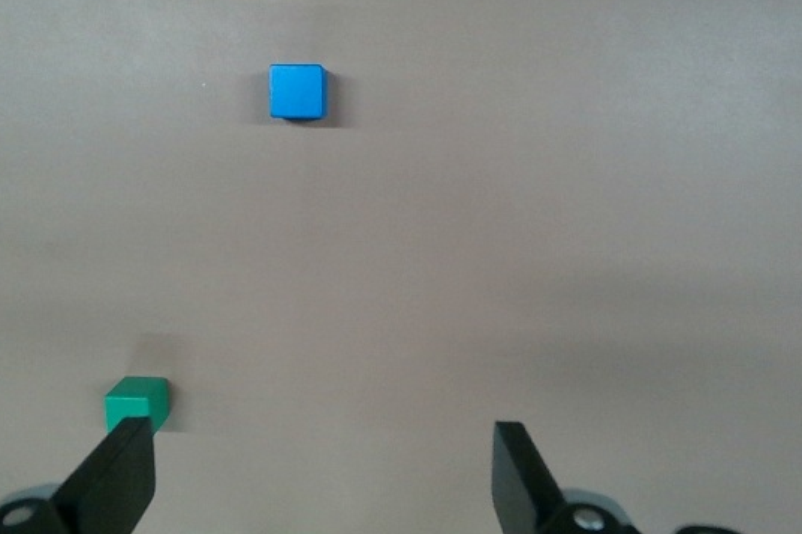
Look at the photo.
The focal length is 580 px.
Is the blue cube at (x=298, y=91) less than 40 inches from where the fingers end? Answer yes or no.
yes
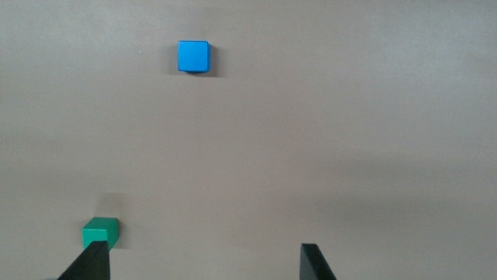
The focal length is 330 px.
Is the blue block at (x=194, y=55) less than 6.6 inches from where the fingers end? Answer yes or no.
no
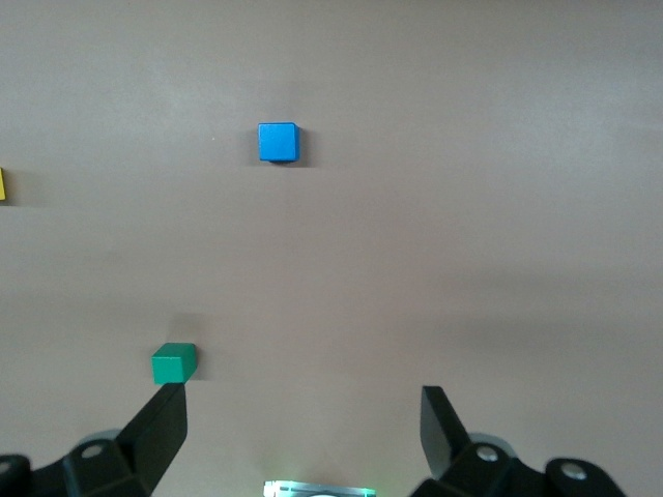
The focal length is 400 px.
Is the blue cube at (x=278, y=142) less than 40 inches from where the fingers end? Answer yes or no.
yes
